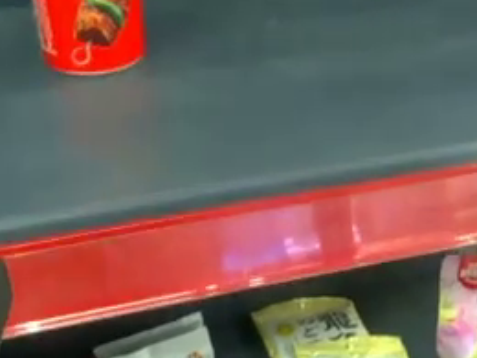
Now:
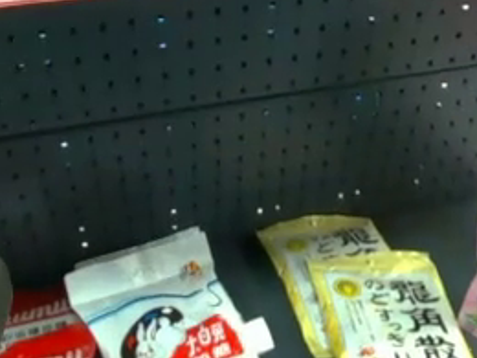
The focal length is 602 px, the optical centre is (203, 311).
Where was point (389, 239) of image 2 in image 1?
[367, 322]
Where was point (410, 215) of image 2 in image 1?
[386, 296]
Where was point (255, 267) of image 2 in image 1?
[250, 345]
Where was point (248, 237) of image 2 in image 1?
[244, 319]
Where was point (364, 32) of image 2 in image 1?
hidden
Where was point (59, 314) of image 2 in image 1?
out of view
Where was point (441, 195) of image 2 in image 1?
[414, 277]
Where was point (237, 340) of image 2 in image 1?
out of view
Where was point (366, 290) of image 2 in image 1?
out of view
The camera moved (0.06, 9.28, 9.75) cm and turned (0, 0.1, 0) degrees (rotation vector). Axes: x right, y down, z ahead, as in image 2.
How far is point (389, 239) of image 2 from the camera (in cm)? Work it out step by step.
Match in image 1: (367, 322)
Lens distortion: small
Corrected for the turn = (367, 322) rotated by (0, -0.1, 0) degrees = (366, 322)
Parallax in y = 322 - 239 = 83 px
Pixels from centre = 322 - 311 = 11 px
Depth = (focal length * move down - pixels from centre * move ahead) / parallax = (602 * 9.28 - 11 * 9.75) / 83 = (5586.56 - 107.25) / 83 = 5479.31 / 83 = 66.0 cm
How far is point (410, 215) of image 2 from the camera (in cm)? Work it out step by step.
Match in image 1: (386, 296)
Lens distortion: small
Corrected for the turn = (386, 296) rotated by (0, -0.1, 0) degrees = (385, 296)
Parallax in y = 296 - 215 = 81 px
Pixels from centre = 296 - 311 = -15 px
Depth = (focal length * move down - pixels from centre * move ahead) / parallax = (602 * 9.28 - (-15) * 9.75) / 81 = (5586.56 - (-146.25)) / 81 = 5732.81 / 81 = 70.8 cm
